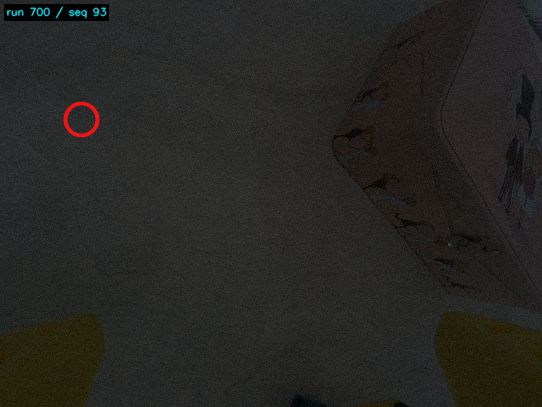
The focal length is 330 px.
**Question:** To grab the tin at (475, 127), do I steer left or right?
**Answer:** right

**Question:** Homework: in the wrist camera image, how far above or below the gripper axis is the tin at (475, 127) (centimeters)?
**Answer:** up by 2.3 cm

